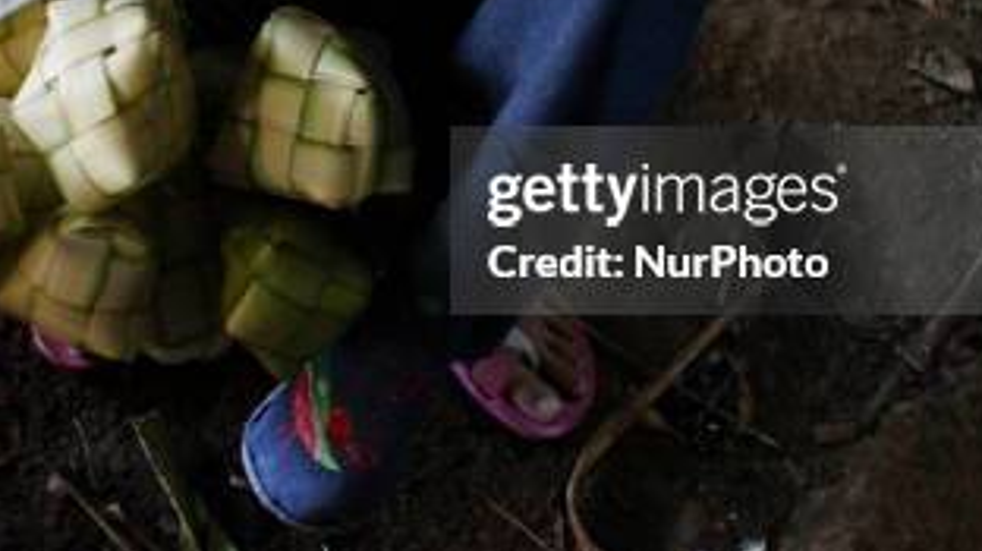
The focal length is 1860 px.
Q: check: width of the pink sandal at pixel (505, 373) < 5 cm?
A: No
